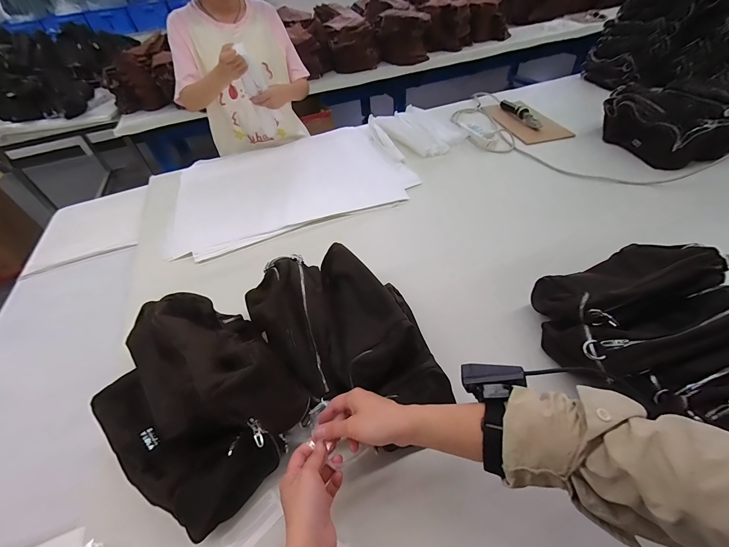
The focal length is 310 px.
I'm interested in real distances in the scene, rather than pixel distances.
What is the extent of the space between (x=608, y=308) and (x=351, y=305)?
0.41 meters

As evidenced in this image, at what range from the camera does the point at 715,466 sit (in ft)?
0.72

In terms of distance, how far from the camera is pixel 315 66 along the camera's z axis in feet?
7.67

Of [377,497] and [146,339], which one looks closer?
[377,497]

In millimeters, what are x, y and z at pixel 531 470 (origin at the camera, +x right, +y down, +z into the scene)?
(160, 187, 295)

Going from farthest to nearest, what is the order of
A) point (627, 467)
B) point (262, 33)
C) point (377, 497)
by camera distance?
point (262, 33), point (377, 497), point (627, 467)

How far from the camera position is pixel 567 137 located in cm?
116.3

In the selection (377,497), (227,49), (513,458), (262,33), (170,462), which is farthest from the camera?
(262,33)

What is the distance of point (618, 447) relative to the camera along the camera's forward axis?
0.26 m

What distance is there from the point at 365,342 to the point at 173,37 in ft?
4.04

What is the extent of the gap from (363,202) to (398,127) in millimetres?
527

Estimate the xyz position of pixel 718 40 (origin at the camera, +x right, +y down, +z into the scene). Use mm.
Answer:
(1342, -884, 1172)

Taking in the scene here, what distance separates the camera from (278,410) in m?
0.41

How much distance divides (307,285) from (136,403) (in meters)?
0.31

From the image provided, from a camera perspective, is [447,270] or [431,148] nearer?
[447,270]

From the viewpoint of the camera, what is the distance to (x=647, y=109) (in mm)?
1045

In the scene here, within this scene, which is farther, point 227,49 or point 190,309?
point 227,49

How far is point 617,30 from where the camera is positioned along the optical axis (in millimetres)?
1624

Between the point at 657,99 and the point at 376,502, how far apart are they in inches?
57.35

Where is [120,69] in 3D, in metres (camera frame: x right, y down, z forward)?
(-1.581, -1.319, 2.000)

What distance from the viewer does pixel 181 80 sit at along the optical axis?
1.06 metres

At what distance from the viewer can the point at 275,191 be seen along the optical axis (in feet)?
3.09

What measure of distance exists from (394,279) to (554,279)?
387 millimetres
